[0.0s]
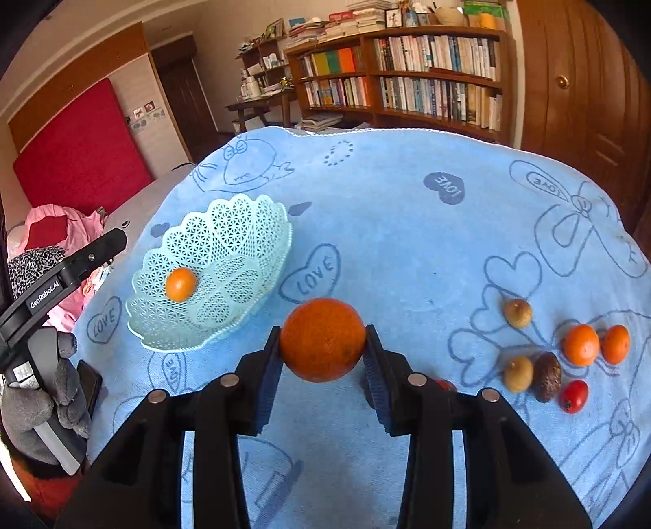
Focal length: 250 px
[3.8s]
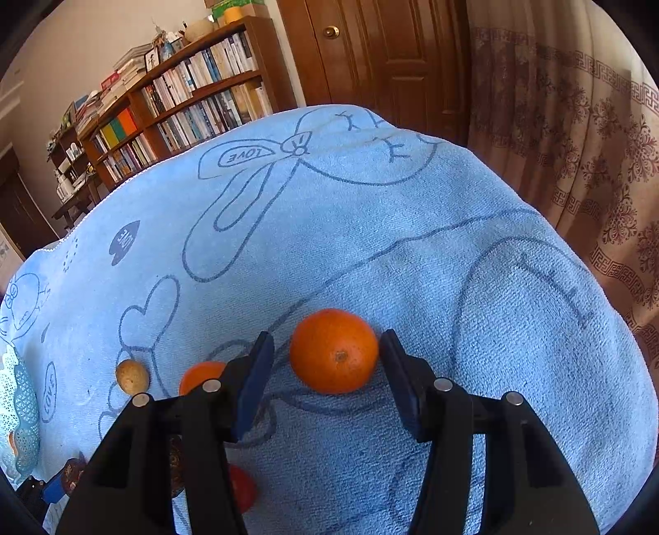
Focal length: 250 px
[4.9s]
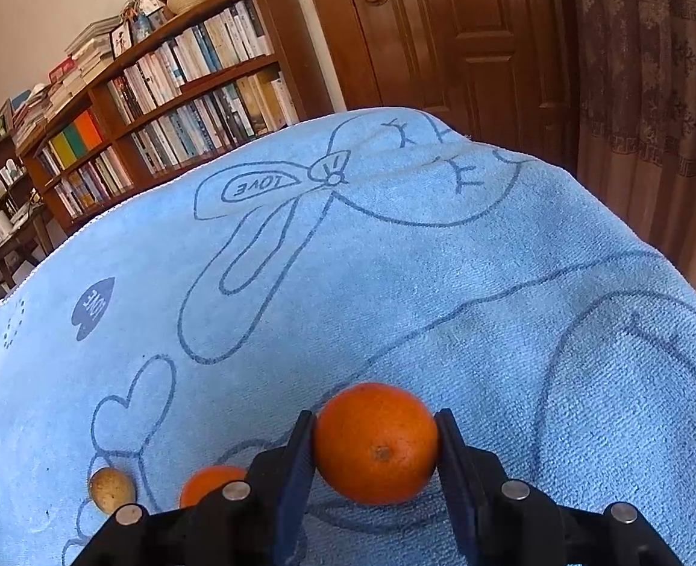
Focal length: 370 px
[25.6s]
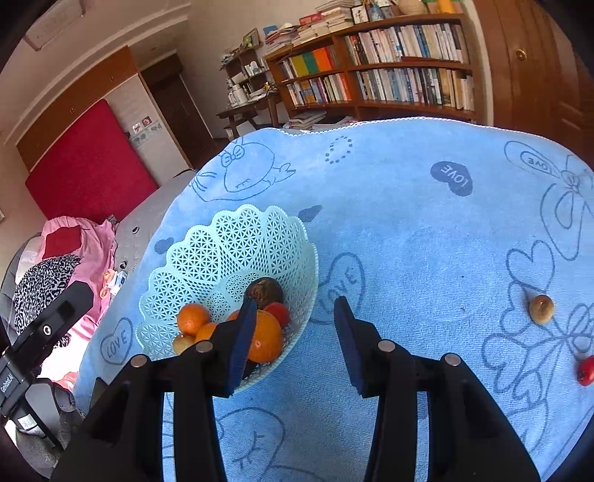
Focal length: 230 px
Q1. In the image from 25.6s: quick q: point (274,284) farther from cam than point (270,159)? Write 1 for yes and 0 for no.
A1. 0

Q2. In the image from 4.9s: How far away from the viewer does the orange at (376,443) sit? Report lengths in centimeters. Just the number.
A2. 9.2

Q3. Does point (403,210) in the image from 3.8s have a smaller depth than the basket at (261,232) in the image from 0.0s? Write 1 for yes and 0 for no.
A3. 1

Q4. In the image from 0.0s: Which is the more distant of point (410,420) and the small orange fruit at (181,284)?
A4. small orange fruit at (181,284)

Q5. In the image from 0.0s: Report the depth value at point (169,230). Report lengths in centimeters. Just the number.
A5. 29.7

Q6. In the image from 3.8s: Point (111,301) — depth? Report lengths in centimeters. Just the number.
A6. 18.5

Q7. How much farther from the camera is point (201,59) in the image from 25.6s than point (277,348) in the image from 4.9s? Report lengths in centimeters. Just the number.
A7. 253.8

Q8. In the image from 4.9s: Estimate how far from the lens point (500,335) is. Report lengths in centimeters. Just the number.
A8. 14.6

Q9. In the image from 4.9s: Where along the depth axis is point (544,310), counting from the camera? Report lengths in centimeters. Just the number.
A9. 14.8

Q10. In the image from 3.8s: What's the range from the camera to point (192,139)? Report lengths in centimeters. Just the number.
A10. 112.3

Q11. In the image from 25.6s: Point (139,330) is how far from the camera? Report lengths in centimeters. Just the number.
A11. 19.5

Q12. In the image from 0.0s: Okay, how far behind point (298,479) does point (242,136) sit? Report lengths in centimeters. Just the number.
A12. 27.6

